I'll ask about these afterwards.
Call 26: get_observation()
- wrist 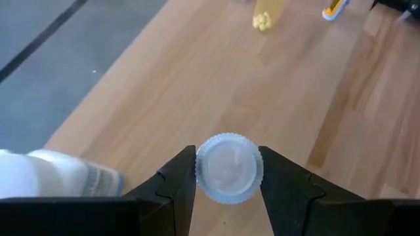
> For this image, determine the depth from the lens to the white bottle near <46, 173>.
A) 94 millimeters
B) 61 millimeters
A) 94 millimeters
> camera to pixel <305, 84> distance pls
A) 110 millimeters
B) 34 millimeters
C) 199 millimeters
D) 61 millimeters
C) 199 millimeters
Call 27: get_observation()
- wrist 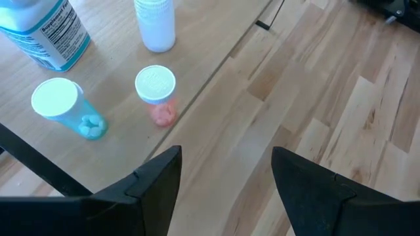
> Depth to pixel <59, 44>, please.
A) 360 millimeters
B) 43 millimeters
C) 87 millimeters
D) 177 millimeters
D) 177 millimeters
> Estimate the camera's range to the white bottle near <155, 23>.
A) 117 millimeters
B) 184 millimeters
B) 184 millimeters
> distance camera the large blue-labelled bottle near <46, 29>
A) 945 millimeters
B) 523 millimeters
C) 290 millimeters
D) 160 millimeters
D) 160 millimeters
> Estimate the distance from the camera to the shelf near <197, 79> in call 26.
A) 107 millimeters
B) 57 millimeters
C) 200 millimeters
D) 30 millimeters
C) 200 millimeters
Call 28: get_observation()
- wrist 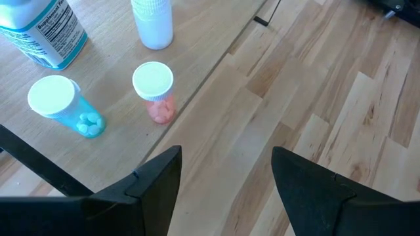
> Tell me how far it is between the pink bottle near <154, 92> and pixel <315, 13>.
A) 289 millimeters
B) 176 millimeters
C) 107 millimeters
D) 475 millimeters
D) 475 millimeters
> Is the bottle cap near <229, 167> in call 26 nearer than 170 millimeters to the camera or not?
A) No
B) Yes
B) Yes
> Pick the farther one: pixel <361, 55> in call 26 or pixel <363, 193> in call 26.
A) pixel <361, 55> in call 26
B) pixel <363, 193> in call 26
A) pixel <361, 55> in call 26
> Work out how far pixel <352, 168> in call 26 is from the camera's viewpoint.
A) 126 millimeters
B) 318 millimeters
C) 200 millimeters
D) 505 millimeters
B) 318 millimeters
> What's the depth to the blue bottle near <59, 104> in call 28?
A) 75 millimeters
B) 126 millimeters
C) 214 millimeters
B) 126 millimeters
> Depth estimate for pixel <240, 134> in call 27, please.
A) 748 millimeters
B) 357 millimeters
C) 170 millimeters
B) 357 millimeters
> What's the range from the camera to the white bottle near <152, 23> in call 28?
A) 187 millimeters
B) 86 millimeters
A) 187 millimeters
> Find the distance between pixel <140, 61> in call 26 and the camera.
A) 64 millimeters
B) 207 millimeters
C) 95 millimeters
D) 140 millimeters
B) 207 millimeters
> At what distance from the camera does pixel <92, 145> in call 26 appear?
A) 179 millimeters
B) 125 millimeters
A) 179 millimeters
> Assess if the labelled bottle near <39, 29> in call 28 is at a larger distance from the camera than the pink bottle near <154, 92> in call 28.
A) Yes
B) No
A) Yes
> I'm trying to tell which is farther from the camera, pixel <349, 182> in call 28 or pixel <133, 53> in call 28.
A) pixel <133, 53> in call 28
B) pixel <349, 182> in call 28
A) pixel <133, 53> in call 28
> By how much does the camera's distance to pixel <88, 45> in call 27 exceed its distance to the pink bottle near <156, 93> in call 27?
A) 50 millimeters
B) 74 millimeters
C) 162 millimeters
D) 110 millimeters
B) 74 millimeters
